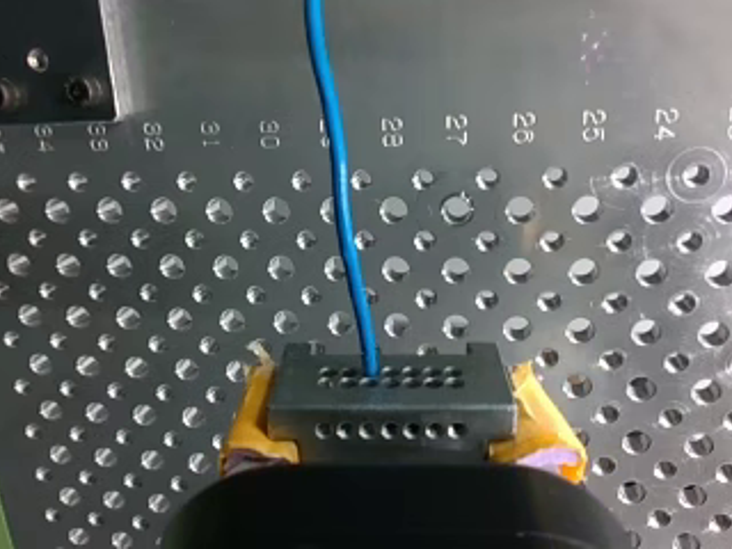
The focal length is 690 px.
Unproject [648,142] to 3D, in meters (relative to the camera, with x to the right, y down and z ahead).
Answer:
(0.083, -0.039, 0.202)

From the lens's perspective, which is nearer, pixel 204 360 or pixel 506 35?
pixel 506 35

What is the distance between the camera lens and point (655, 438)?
23.0 centimetres

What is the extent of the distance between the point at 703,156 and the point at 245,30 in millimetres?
142

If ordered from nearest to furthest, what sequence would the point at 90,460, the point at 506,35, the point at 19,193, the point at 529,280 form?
the point at 506,35
the point at 529,280
the point at 19,193
the point at 90,460

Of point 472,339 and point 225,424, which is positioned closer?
point 472,339

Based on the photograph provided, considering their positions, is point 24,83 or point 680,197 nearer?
point 680,197

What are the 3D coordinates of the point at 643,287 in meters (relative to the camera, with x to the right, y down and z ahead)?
(0.087, 0.004, 0.215)

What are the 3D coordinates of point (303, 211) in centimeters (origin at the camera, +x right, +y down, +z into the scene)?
(-2.1, -2.1, 22.9)

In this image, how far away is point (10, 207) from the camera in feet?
0.82

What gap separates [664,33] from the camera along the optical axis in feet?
0.63

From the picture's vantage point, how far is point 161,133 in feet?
0.76

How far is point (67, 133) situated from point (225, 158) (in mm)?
56

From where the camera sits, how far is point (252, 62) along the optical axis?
0.22m

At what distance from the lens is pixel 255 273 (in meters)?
0.24

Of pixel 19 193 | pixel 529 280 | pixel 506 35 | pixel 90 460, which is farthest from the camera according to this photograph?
pixel 90 460

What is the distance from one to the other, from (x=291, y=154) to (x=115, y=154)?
6.1 cm

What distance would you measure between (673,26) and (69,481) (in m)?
0.27

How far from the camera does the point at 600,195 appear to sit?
0.687 feet

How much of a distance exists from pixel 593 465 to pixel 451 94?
135 millimetres

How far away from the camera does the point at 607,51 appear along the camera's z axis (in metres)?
0.20

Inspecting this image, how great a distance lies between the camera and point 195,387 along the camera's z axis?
259 mm

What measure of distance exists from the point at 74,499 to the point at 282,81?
19.5cm
